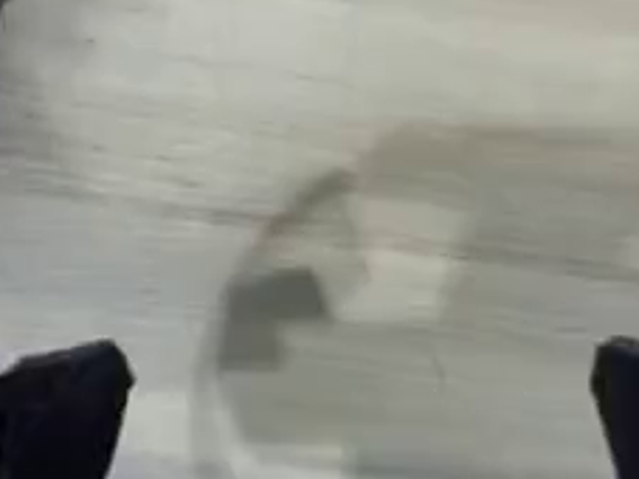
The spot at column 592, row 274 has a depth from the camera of 16 in.
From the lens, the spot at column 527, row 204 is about 16 in away.
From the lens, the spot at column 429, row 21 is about 16 in away.
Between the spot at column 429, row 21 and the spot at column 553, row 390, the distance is 6 in.
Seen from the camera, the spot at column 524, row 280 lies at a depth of 16 in.
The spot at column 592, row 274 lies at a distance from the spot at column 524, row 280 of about 1 in.
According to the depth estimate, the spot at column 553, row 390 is 16 in from the camera.
